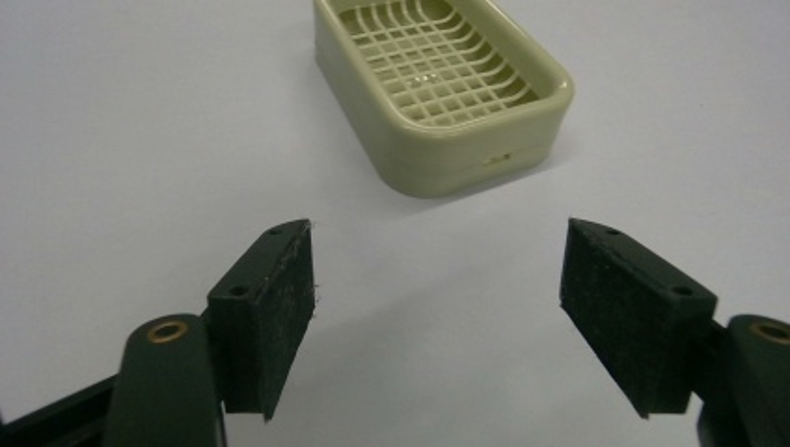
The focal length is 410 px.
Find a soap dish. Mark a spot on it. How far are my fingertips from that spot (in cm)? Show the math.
Where the fingertips would meet: at (429, 250), depth ≈ 11.4 cm
Soap dish: at (453, 90), depth ≈ 19.0 cm
Ahead = object depth - fingertip depth = 19.0 - 11.4 = 7.6 cm
Right of the fingertips ≈ 1.8 cm
Down from the fingertips ≈ -7.0 cm
Straight-line distance = sqrt(ahead^2 + right^2 + down^2) = sqrt(7.6^2 + 1.8^2 + (-7.0)^2) = 10.5 cm
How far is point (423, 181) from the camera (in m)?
0.161
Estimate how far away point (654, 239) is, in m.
0.164
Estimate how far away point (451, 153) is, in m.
0.153
